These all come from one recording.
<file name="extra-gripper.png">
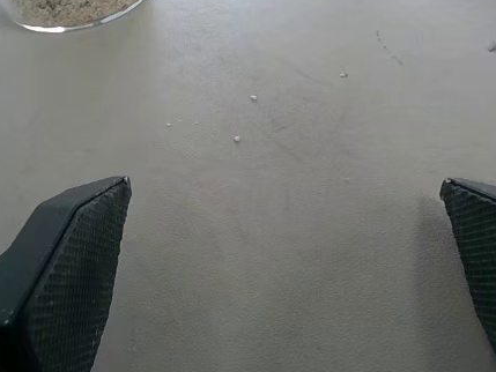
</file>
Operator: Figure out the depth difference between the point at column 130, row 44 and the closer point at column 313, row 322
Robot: 66 millimeters
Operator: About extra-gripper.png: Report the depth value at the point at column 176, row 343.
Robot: 93 millimeters
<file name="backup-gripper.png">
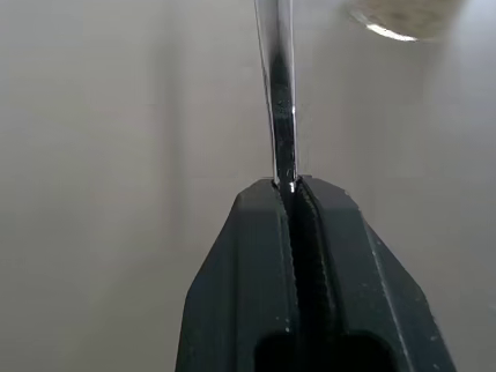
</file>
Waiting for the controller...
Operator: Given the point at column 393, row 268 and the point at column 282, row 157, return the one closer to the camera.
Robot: the point at column 393, row 268
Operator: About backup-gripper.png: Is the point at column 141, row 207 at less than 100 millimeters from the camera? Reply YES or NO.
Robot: NO
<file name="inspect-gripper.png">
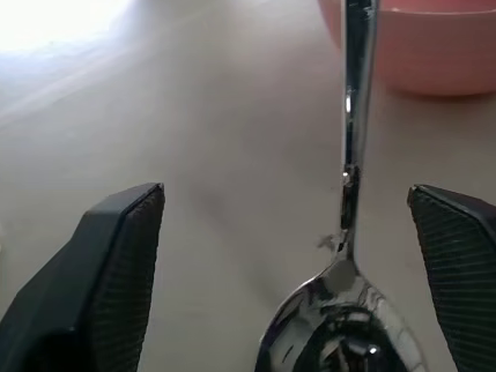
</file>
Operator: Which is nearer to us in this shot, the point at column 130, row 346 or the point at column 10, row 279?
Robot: the point at column 130, row 346
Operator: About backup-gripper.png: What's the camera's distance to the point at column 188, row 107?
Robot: 158 millimeters
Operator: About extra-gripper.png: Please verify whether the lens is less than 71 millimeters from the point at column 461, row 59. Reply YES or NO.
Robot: NO
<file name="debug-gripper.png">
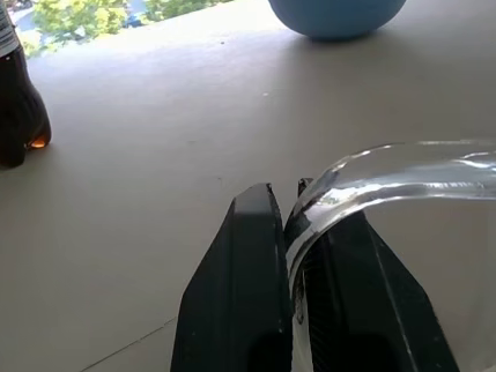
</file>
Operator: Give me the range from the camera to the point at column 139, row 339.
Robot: 158 millimeters
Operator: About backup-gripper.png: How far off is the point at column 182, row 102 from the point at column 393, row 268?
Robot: 111 millimeters
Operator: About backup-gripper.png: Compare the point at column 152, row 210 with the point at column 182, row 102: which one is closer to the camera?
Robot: the point at column 152, row 210
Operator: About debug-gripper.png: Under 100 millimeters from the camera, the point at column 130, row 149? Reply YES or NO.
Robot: NO
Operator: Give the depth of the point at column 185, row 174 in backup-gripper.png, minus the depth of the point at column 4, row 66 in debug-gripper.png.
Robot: -107 millimeters
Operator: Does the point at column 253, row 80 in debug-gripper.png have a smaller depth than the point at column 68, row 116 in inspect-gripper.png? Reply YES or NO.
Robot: NO
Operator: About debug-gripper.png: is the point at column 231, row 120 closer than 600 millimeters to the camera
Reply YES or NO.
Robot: YES
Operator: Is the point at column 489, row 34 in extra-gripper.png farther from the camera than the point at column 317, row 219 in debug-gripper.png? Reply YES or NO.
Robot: YES
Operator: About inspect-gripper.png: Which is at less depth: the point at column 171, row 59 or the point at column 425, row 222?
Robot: the point at column 425, row 222
